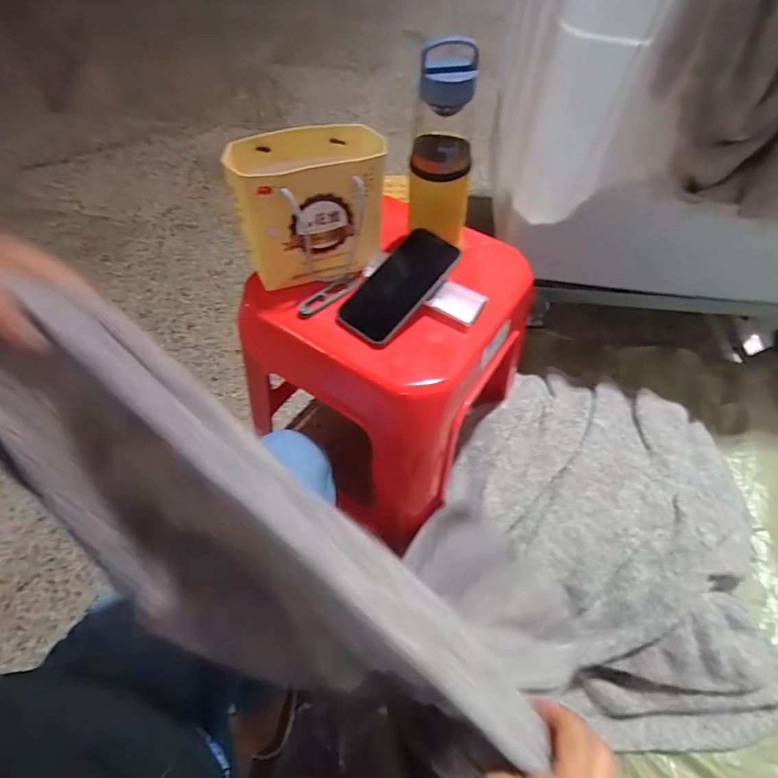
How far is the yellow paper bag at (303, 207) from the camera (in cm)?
54.1
